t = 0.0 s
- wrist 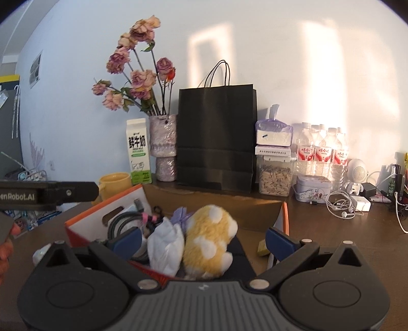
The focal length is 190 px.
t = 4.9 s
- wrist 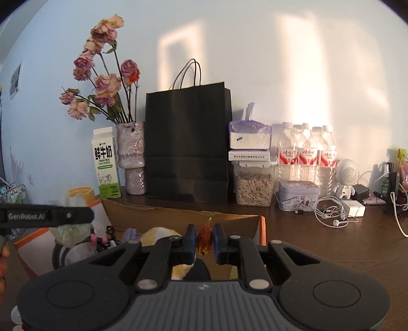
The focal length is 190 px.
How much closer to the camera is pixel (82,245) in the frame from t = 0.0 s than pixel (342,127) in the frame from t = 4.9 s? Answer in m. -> 0.258 meters
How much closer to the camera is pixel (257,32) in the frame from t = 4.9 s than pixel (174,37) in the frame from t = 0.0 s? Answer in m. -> 0.166 meters
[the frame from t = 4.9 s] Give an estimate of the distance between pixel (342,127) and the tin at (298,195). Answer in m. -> ~0.289 meters
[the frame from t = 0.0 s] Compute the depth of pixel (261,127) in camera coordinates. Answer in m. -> ~0.501 meters
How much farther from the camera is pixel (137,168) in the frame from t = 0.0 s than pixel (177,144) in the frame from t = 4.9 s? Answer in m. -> 0.114 meters
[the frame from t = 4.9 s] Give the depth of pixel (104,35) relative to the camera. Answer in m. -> ~0.341 meters
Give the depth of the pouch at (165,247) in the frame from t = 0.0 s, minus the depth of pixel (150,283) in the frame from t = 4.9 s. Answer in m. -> 0.169 meters
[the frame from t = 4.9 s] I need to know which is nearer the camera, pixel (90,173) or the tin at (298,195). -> The tin at (298,195)
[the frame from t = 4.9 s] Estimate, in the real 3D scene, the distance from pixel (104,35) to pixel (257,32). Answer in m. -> ~0.460 meters
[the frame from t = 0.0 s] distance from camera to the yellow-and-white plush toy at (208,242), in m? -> ~0.207 meters
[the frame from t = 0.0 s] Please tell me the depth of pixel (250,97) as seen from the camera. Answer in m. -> ~0.508 meters
